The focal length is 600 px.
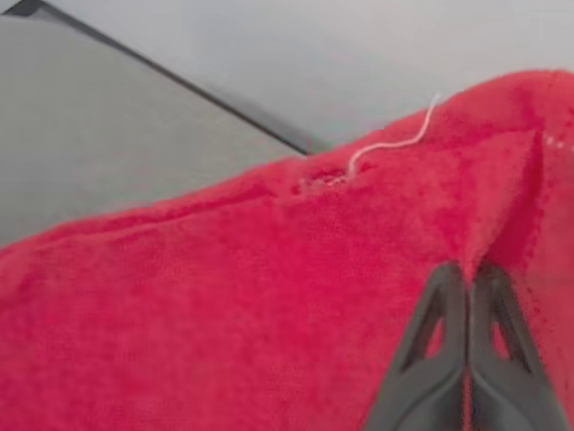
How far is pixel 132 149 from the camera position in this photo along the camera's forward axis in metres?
0.442

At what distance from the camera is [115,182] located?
425mm

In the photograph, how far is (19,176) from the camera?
44.1 centimetres

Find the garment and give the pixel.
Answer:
(172, 323)

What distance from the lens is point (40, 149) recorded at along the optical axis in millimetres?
454
